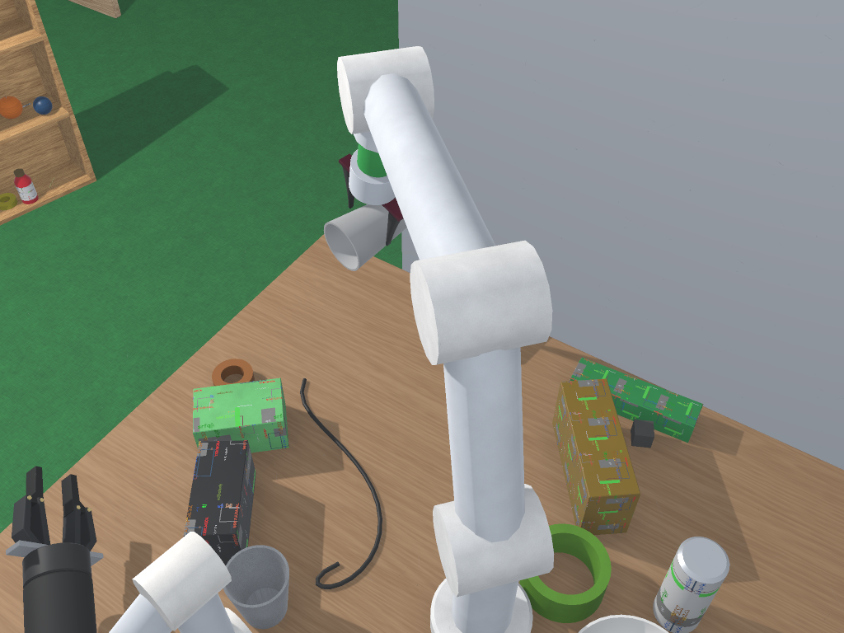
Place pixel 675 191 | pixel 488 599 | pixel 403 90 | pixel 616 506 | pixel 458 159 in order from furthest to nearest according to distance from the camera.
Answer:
1. pixel 458 159
2. pixel 675 191
3. pixel 616 506
4. pixel 403 90
5. pixel 488 599

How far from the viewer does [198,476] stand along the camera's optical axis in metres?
1.02

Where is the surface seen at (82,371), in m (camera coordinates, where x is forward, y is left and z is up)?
(2.367, 0.941, -0.152)

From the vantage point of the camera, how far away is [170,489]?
109.2 cm

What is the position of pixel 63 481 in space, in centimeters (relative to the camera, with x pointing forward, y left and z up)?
(101.3, 42.5, -19.6)

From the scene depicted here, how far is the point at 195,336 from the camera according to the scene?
2.46 metres

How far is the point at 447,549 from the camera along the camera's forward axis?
2.627 ft

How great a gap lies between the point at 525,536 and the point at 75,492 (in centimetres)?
54.4

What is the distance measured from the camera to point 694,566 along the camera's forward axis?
88.0 centimetres

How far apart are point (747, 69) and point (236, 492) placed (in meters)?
0.84

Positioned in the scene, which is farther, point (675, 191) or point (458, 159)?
point (458, 159)

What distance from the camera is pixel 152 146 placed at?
307.6cm

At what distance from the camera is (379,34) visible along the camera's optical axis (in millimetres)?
3624

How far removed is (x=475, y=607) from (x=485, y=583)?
0.09 meters

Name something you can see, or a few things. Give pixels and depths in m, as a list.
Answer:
- box (242, 414): 1.097 m

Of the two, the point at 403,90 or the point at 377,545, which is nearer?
the point at 403,90

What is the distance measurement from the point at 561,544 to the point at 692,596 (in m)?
0.17

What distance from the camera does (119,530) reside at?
105.2cm
